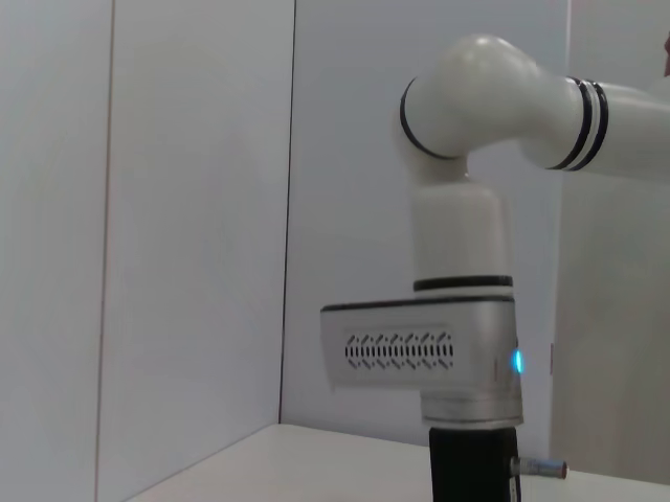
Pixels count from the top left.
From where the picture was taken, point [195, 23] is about 72.8 centimetres away.
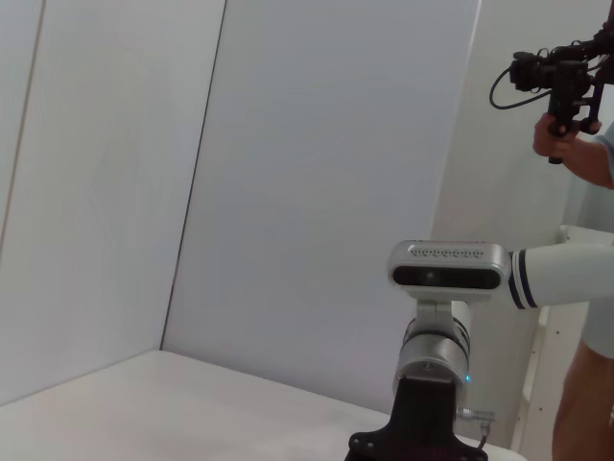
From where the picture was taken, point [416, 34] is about 92.0 centimetres away.
